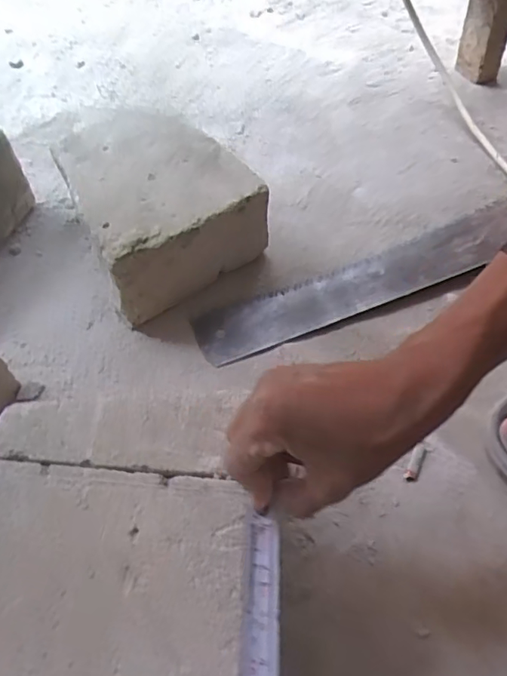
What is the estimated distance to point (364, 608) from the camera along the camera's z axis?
1.357 ft

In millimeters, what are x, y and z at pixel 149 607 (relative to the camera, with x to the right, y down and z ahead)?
(-63, 164, 328)

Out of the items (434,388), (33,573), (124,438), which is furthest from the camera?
(124,438)

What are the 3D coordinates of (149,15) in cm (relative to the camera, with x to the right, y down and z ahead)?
(-16.9, -52.0, 87.4)

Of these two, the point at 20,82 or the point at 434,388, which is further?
the point at 20,82

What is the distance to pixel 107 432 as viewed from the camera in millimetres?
386

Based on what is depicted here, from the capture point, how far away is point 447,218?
0.62 meters

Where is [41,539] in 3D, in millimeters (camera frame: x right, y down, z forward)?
(-137, 130, 349)

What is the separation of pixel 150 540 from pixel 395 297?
1.124ft

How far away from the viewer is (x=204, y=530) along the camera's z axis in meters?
0.35

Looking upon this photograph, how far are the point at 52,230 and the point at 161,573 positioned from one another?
0.42 meters

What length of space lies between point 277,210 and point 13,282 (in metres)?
0.30

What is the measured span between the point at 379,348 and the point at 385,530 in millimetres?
178

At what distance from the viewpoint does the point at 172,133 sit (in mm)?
558

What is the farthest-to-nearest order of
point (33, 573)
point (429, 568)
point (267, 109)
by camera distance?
1. point (267, 109)
2. point (429, 568)
3. point (33, 573)

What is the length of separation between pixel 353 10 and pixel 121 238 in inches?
24.91

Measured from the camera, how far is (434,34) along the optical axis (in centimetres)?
82.5

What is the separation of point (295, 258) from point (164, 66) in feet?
1.32

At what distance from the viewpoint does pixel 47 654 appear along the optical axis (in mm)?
314

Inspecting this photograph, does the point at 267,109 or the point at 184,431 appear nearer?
the point at 184,431

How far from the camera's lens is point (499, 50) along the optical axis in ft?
2.33

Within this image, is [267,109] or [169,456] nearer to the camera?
[169,456]

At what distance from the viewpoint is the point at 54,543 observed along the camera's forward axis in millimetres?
349
